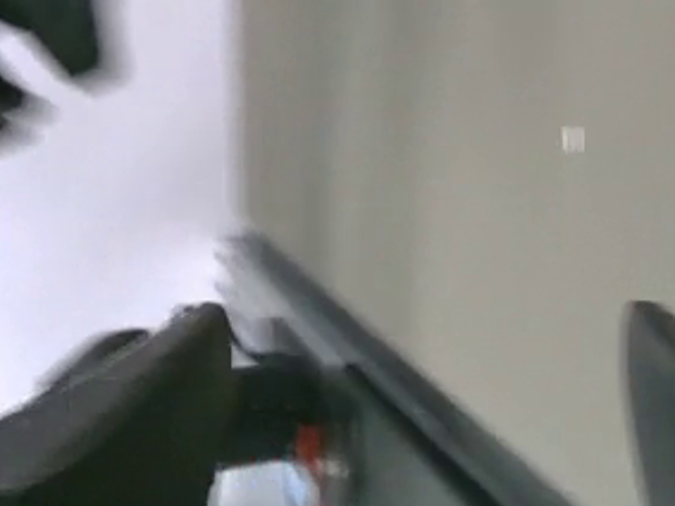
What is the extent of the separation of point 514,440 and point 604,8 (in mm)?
161

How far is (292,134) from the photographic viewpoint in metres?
0.63

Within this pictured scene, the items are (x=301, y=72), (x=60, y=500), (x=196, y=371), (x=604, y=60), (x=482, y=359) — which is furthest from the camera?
(x=301, y=72)

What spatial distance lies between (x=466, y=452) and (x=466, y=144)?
0.13m

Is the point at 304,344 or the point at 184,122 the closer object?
the point at 304,344

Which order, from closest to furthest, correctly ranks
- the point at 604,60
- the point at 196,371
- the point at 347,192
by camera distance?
the point at 196,371
the point at 604,60
the point at 347,192

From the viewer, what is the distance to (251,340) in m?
0.80

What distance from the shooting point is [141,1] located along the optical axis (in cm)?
82.2

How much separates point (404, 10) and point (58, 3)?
5.80 inches

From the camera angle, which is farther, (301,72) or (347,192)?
(301,72)

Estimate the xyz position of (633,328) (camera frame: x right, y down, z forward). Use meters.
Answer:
(0.045, 0.012, 0.140)

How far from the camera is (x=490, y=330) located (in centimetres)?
35.1

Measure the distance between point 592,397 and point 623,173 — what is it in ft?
0.24

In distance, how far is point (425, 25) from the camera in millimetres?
389

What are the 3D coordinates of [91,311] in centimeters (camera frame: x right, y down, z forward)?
(-21.8, 5.1, 87.8)

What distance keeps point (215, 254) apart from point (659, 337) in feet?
2.59

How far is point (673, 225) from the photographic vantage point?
23.7cm

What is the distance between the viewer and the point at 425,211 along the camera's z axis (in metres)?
0.41

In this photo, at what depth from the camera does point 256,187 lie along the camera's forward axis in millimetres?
749

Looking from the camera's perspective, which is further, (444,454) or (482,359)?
(444,454)

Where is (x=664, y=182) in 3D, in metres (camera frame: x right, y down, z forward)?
(0.086, -0.018, 0.239)

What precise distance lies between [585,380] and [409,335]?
158 millimetres

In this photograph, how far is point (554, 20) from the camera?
0.29 m
